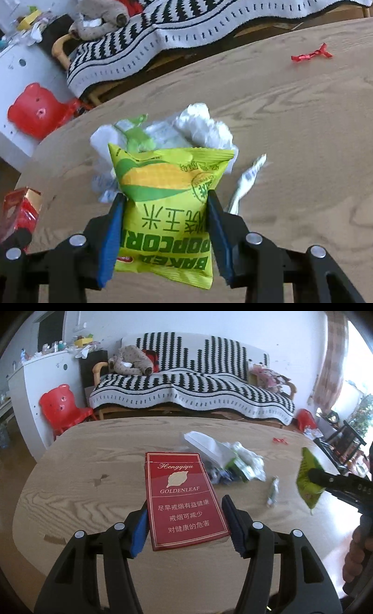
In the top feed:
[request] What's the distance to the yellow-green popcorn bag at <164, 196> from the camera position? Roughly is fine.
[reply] 0.10 m
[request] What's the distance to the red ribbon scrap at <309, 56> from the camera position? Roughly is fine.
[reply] 0.31 m
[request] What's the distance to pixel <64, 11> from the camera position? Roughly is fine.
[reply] 1.31 m
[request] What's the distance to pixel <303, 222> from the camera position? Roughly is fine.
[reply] 0.19 m
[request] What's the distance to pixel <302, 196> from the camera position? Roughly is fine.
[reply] 0.20 m
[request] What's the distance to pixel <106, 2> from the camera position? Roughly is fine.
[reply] 1.00 m
